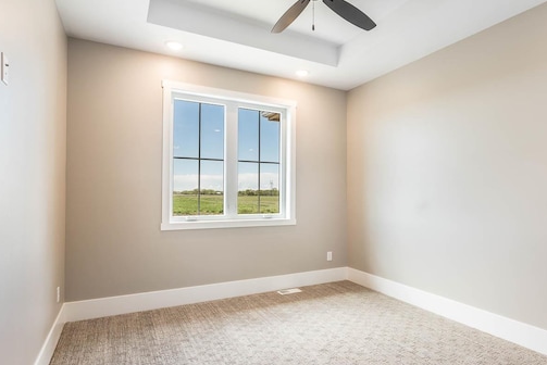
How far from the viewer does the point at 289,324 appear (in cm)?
299

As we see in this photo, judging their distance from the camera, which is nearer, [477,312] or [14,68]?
[14,68]

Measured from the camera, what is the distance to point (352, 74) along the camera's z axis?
3.96 meters

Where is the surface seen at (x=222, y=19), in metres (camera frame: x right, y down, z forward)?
(-0.46, -1.52, 3.23)

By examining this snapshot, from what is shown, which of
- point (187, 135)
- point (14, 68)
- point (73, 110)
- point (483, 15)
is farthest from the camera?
point (187, 135)

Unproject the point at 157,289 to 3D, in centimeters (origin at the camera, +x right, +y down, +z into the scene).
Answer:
(-115, 108, 347)

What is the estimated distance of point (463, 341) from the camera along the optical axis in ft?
8.31

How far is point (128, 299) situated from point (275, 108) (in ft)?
8.66

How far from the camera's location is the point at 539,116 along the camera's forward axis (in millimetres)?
2374

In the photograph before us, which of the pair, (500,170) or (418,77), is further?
(418,77)

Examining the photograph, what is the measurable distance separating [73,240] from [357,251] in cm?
311

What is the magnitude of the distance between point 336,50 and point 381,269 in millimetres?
2571

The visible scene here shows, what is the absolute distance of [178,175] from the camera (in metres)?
3.76

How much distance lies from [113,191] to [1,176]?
6.15 feet

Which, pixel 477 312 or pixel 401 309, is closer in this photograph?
pixel 477 312

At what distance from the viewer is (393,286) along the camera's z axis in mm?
3675

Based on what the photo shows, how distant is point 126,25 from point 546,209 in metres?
3.64

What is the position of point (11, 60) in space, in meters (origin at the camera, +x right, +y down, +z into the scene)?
(-1.19, -0.56, 1.66)

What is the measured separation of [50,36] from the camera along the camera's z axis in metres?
2.53

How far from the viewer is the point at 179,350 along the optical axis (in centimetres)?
254

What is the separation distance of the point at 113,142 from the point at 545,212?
3704mm

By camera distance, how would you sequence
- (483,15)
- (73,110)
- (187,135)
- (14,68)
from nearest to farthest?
1. (14,68)
2. (483,15)
3. (73,110)
4. (187,135)

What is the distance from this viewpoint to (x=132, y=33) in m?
3.14
